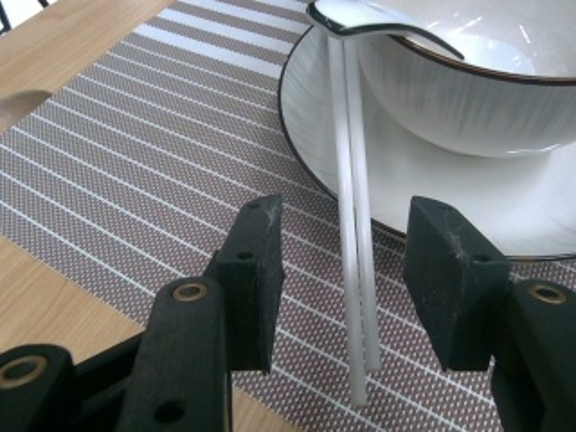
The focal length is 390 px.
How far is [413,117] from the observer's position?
5.60 inches

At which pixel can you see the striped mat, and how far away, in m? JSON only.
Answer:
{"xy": [108, 180], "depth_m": 0.202}

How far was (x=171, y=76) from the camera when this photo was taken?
243mm

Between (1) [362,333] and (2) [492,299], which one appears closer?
(2) [492,299]

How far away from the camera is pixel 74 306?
0.166 metres

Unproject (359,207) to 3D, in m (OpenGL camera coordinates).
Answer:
(0.024, 0.003, -0.132)

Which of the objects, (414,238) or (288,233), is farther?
(288,233)

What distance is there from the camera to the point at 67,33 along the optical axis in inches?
11.20

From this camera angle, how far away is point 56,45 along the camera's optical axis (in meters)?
0.277

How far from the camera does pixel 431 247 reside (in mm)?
83

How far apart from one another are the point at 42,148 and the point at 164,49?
98 millimetres

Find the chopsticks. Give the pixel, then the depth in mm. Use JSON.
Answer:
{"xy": [353, 261], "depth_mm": 110}

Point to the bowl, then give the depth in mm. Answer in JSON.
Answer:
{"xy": [522, 99], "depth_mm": 112}

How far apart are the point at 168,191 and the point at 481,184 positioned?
14.5cm

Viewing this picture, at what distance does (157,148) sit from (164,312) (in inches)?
6.36

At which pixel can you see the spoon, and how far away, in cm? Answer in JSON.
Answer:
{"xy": [378, 22], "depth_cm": 10.6}

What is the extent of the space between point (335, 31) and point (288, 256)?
0.307ft

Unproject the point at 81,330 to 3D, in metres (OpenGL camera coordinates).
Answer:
(-0.082, -0.046, -0.160)

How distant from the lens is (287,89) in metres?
0.179

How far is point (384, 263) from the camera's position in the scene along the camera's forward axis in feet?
0.525

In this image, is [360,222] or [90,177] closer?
[360,222]
